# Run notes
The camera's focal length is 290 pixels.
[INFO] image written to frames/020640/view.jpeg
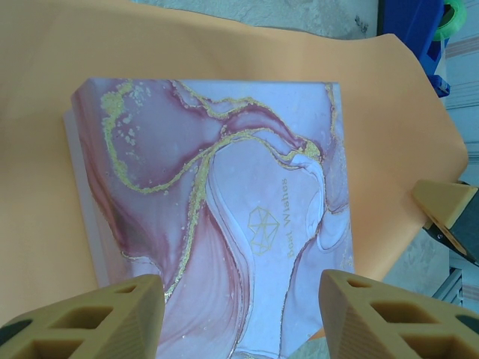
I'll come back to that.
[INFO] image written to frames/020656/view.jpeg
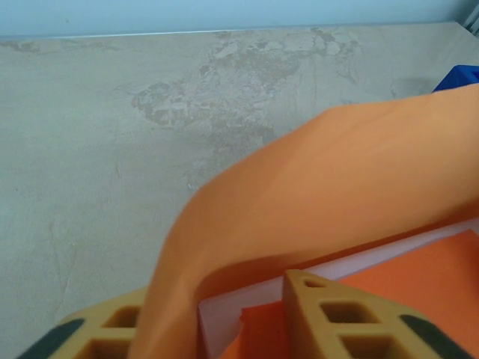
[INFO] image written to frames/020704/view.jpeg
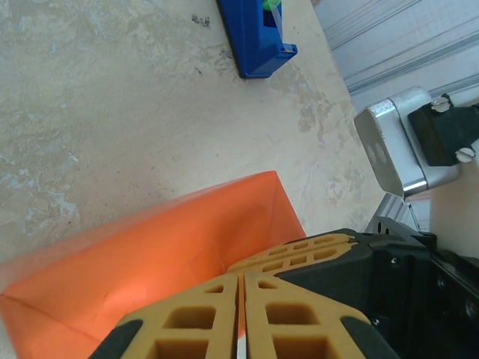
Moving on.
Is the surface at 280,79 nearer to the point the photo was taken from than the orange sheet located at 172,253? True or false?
false

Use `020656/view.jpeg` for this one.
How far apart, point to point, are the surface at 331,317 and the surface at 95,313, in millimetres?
roughly 57 millimeters

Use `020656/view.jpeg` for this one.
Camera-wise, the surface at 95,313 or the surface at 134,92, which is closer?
the surface at 95,313

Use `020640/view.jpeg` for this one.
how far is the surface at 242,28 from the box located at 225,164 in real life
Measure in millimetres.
roughly 145 millimeters

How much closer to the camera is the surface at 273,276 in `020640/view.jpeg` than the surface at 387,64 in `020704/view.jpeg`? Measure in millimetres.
467 millimeters

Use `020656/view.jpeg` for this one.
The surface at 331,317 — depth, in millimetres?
roughly 73 millimeters

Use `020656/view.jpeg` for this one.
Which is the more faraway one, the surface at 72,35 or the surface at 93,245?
the surface at 72,35

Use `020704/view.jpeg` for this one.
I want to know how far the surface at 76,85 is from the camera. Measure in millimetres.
roughly 261 millimeters

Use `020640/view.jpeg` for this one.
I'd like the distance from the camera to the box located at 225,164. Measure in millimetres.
roughly 130 millimeters

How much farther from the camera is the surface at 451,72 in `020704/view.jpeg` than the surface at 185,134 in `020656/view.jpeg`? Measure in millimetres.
231 millimeters

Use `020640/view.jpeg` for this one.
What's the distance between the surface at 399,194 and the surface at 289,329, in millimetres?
roughly 173 millimeters

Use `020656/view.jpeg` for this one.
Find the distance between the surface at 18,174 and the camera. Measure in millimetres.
roughly 273 millimeters

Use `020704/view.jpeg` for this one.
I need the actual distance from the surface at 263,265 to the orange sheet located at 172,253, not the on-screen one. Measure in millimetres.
roughly 43 millimeters

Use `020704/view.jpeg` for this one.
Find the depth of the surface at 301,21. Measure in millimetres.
roughly 543 millimeters

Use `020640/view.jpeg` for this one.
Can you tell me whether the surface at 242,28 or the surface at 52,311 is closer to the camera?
the surface at 52,311

